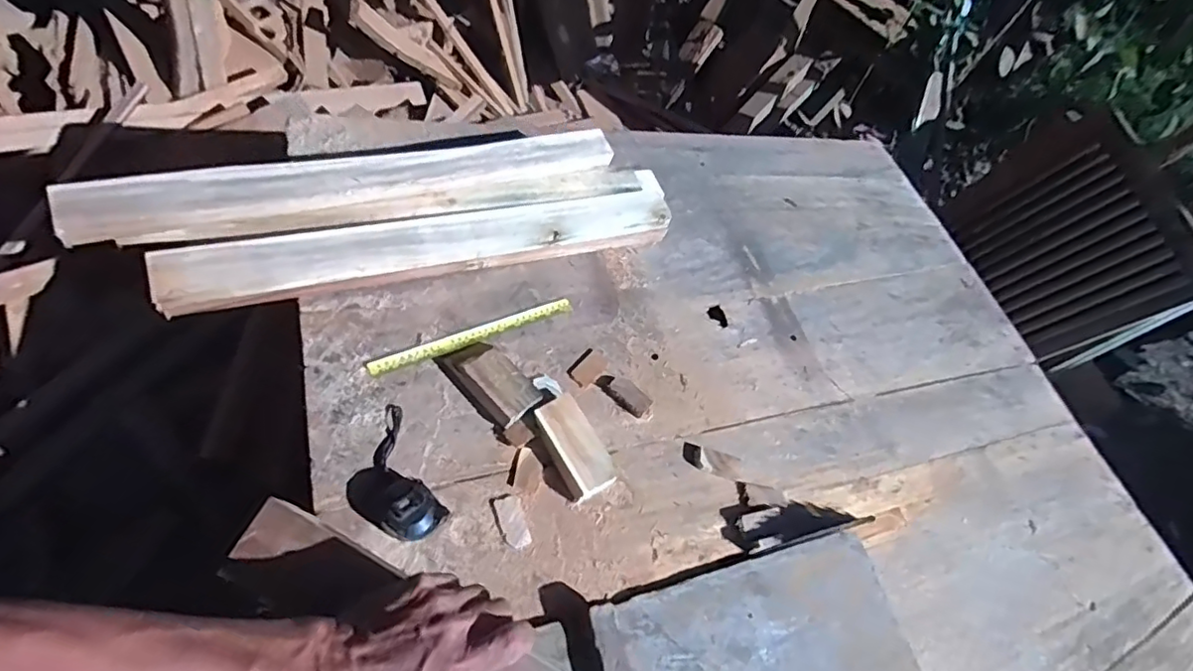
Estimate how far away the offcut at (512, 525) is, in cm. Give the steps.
Opposite edges: (505, 495), (521, 549)
Real size ~ 6.5 cm
Apparent size = sqrt((521 - 505)**2 + (549 - 495)**2) = 56 px
Focal length ~ 600 px
Depth = focal length * real size / apparent size = 600 * 6.5 / 56 = 69.6 cm
